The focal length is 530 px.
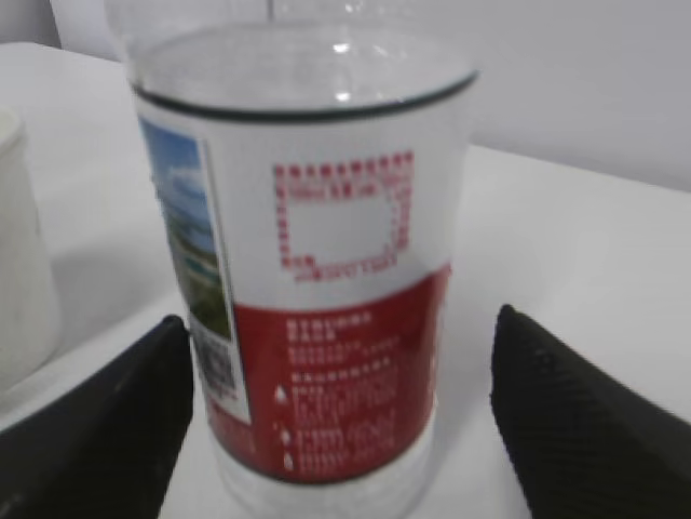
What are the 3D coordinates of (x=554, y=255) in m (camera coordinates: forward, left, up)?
(0.268, -0.104, -0.008)

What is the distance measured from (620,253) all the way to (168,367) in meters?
0.24

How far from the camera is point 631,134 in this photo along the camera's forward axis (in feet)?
1.17

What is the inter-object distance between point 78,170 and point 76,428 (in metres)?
0.33

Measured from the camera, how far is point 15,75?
22.69 inches

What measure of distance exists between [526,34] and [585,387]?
333 millimetres

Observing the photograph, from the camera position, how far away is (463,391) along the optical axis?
194mm

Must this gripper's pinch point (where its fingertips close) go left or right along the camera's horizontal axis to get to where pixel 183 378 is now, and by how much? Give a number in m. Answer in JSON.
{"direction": "left", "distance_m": 0.034}

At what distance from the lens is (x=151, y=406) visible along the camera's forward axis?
0.10m

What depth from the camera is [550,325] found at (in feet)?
0.73

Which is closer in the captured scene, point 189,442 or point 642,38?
point 189,442

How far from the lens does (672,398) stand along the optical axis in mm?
189

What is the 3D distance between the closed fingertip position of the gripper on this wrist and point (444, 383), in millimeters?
90

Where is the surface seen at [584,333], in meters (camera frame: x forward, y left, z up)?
(0.219, -0.097, -0.038)

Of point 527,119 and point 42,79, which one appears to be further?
point 42,79

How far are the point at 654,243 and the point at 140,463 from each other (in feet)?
0.88

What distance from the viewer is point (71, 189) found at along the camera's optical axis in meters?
0.34

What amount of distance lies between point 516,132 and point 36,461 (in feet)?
1.27

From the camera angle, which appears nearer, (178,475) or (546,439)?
(546,439)

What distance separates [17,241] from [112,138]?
0.829 ft

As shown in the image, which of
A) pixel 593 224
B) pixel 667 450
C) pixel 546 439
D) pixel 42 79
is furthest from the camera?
pixel 42 79

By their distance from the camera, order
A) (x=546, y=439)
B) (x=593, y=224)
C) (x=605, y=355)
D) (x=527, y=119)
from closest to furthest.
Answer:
(x=546, y=439), (x=605, y=355), (x=593, y=224), (x=527, y=119)

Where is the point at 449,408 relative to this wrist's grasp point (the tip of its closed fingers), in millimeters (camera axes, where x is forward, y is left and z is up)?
(67, -37, -34)

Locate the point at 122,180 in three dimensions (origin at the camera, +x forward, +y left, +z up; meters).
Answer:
(0.352, 0.149, 0.040)

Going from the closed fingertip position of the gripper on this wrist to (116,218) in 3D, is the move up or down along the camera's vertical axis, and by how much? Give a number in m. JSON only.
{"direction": "up", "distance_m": 0.038}

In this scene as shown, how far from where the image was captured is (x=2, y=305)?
0.19 metres

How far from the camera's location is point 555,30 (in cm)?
35.3
